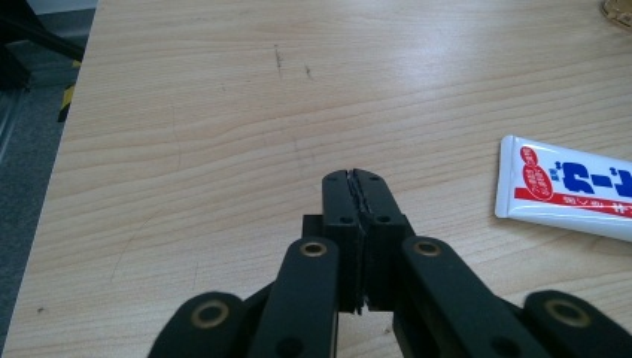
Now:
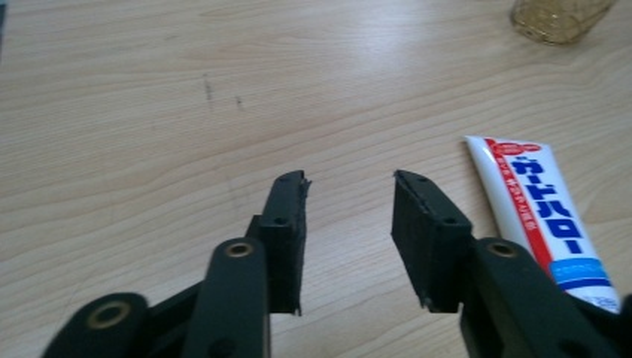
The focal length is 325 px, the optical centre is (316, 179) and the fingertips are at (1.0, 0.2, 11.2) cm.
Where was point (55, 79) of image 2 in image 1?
[138, 42]
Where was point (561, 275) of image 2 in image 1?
out of view
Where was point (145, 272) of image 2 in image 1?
[207, 218]
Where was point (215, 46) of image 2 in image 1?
[287, 22]
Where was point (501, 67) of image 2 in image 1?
[590, 55]
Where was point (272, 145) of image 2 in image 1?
[340, 112]
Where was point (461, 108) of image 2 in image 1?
[544, 92]
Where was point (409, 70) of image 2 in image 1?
[485, 53]
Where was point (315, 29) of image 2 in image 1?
[386, 11]
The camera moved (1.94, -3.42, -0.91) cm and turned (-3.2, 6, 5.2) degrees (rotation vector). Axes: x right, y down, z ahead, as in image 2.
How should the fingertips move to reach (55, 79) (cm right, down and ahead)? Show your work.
Match in image 1: (138, 42)
Lens distortion: small
Corrected for the turn = (138, 42) rotated by (3.2, -6, -5.2) degrees = (71, 30)
Parallax in y = 30 − 79 = -49 px
Pixels from centre = 30 − 179 = -149 px
Depth = (focal length × move down − pixels from centre × move ahead) / parallax = (325 × (-3.42) − (-149) × (-0.91)) / (-49) = (-1111.5 − 135.59) / (-49) = -1247.09 / (-49) = 25.5 cm
Right of the camera ≈ -20.7 cm
Down from the camera ≈ -7.9 cm
Offset = (right, down, depth) − fingertips = (-20.7, -7.9, 25.5) − (1.0, 0.2, 11.2) = (-21.7, -8.1, 14.3) cm
Between the fingers? no
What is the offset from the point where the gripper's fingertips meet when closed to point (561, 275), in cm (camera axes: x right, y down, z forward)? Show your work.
Match in image 1: out of view, so can't triangulate
Estimated depth ≈ 15.5 cm
Right of the camera = (x − centre x) × depth / focal length = (561 − 316) × 15.5 / 325 = 11.7 cm
Down from the camera = (y − centre y) × depth / focal length = (275 − 179) × 15.5 / 325 = 4.6 cm
Offset = (right, down, depth) − fingertips = (11.7, 4.6, 15.5) − (1.0, 0.2, 11.2) = (10.7, 4.4, 4.3) cm
Between the fingers? no
